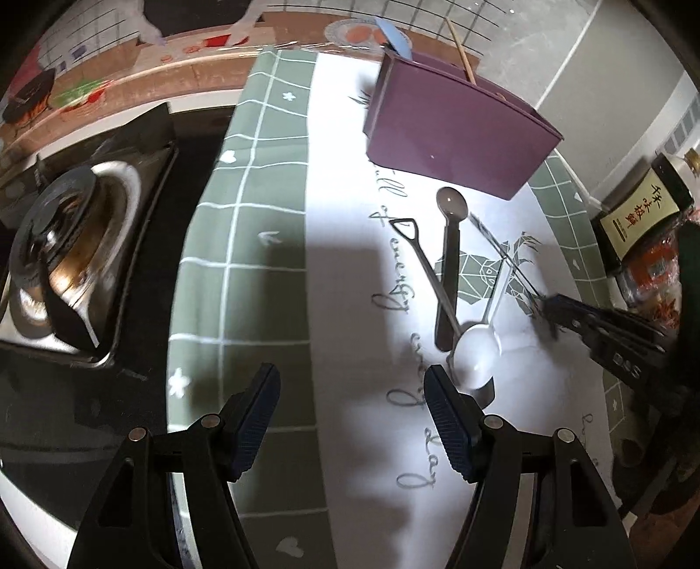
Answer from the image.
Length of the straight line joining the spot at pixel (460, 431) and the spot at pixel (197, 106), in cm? 39.1 centimeters
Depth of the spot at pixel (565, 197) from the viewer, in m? 0.269 meters
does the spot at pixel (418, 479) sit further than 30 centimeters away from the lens no
